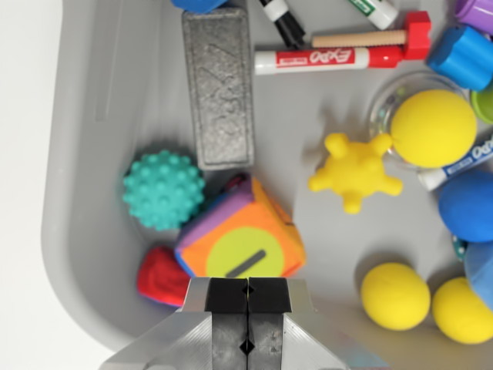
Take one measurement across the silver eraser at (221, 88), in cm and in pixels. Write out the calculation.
Physical size ≈ 5.0 cm
Edge pixels: (189, 92), (251, 85)
Size in pixels = √((251 - 189)² + (92 - 85)²) = 62 px
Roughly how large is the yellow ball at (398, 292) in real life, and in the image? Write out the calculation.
Physical size ≈ 6.0 cm
Edge pixels: (372, 319), (417, 274)
Size in pixels = √((417 - 372)² + (319 - 274)²) = 64 px
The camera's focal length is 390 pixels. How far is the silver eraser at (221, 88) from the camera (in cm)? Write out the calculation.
Depth = focal length · physical size / size in pixels = 390 · 5.0 / 62 = 31.5 cm
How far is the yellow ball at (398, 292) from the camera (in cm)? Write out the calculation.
Depth = focal length · physical size / size in pixels = 390 · 6.0 / 64 = 36.6 cm
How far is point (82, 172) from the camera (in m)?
0.27
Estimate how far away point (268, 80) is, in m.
0.34
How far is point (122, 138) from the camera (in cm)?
31.1
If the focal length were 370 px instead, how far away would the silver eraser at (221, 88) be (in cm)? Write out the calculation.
Depth = focal length · physical size / size in pixels = 370 · 5.0 / 62 = 29.8 cm
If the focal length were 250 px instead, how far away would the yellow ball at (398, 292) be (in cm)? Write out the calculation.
Depth = focal length · physical size / size in pixels = 250 · 6.0 / 64 = 23.4 cm
